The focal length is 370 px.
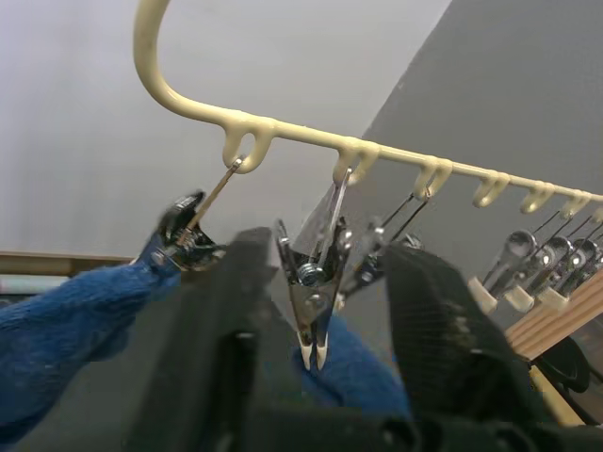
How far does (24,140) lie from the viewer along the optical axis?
2.320 feet

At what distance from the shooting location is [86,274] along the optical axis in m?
0.16

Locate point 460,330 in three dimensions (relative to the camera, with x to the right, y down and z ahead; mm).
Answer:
(30, 20, 69)

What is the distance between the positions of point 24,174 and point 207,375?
892 mm

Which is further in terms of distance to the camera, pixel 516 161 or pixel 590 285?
pixel 516 161

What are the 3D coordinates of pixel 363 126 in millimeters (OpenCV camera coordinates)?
(171, -275, 1032)

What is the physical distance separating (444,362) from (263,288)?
0.04m

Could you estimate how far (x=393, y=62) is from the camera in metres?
0.93

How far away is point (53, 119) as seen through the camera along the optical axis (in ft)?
2.31

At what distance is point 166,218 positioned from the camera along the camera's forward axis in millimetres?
146

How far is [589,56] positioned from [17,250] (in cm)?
120.5

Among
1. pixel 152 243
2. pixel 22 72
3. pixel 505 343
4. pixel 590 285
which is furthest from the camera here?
pixel 22 72

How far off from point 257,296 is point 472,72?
87.0 cm

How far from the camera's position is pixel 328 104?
937mm

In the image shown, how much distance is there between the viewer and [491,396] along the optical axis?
0.212 feet

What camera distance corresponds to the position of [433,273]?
0.271 feet

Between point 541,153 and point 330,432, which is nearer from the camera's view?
point 330,432

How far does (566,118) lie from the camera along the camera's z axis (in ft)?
2.10

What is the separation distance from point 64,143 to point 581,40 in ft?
3.20

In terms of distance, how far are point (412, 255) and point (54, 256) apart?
1.01 m

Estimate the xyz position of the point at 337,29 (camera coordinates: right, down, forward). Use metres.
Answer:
(0.080, -0.435, 0.816)

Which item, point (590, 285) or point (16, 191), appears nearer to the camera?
point (590, 285)

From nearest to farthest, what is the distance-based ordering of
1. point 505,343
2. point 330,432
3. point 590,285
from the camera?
point 330,432, point 505,343, point 590,285
